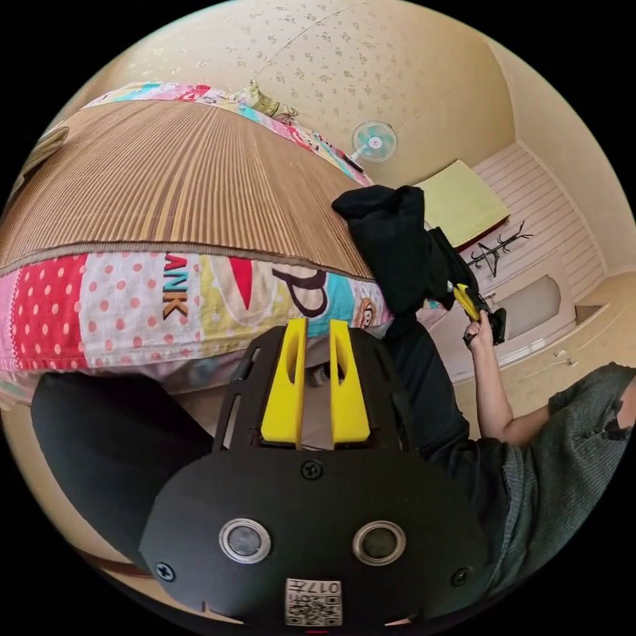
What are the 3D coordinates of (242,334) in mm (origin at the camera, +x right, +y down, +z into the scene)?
(-87, 11, 201)

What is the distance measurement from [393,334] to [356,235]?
0.979 feet

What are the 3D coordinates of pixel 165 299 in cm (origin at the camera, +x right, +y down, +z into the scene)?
(-14.5, -2.3, 14.1)

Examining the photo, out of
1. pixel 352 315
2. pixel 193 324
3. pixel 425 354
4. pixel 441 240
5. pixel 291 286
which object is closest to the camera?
pixel 193 324

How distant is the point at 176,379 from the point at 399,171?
2.782 meters

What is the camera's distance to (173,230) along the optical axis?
15.4cm

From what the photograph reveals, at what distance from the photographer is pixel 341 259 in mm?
365

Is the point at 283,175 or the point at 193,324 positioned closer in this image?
the point at 193,324

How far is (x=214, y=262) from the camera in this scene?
178 millimetres

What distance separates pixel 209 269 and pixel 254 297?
6.0 cm

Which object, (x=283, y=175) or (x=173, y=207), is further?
(x=283, y=175)

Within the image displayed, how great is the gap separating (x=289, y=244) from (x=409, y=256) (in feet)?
0.918

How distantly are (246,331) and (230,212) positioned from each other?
16.9 cm

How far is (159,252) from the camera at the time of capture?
14.1 cm

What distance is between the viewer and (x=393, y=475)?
0.044 m

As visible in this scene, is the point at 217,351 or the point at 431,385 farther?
the point at 431,385

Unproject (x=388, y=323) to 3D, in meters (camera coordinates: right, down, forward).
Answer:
(0.177, -0.002, 0.464)

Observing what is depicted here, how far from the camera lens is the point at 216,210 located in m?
0.203

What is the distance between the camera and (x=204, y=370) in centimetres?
20.3

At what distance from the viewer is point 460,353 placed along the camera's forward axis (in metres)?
2.038

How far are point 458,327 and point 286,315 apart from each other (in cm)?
257.1

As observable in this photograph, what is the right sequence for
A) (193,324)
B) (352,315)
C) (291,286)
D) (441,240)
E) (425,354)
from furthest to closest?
1. (441,240)
2. (425,354)
3. (352,315)
4. (291,286)
5. (193,324)

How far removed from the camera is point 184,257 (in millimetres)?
158
